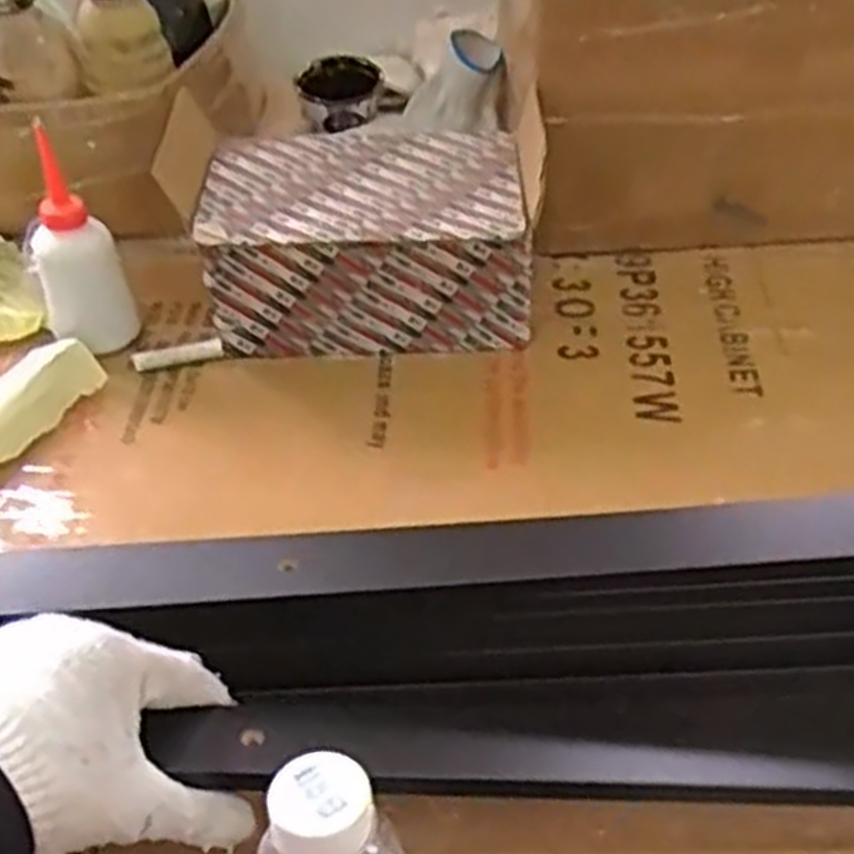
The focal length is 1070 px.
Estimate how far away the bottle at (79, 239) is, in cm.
74.2
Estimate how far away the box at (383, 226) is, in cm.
79.0
